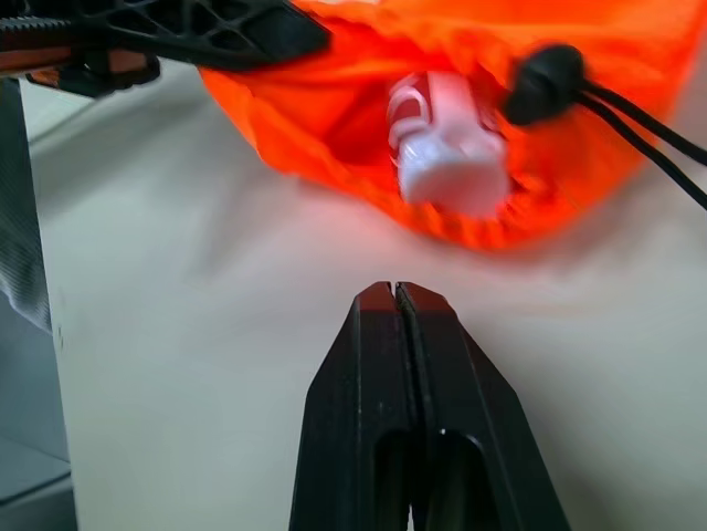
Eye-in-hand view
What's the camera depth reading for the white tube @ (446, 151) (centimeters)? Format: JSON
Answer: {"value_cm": 11.3}
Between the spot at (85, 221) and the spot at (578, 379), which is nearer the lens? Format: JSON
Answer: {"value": "spot at (578, 379)"}
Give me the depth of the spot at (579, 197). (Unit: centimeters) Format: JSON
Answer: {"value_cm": 11.6}
